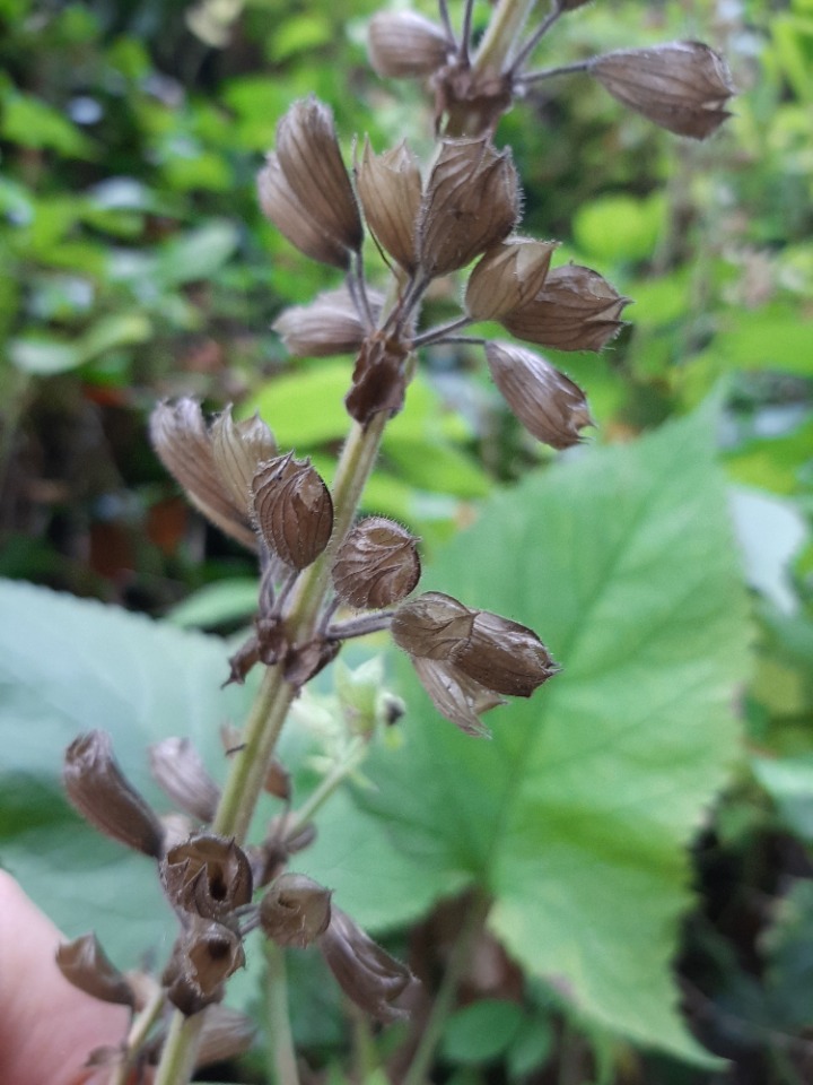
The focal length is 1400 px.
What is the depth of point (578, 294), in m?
0.105
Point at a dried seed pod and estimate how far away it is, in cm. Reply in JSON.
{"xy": [318, 170], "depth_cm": 11.0}
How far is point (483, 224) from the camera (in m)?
0.100
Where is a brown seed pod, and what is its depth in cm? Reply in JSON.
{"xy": [670, 85], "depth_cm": 11.6}
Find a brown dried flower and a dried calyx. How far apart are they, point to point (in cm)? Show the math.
Brown dried flower: at (197, 466), depth ≈ 11.2 cm
Dried calyx: at (469, 657), depth ≈ 9.9 cm
Offset in the image plane ≈ 2.6 cm
Depth offset = 11.2 - 9.9 = 1.3 cm
Distance = √(offset in the image plane² + depth offset²) = √(2.6² + 1.3²) = 2.9 cm
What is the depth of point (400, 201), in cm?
10.2
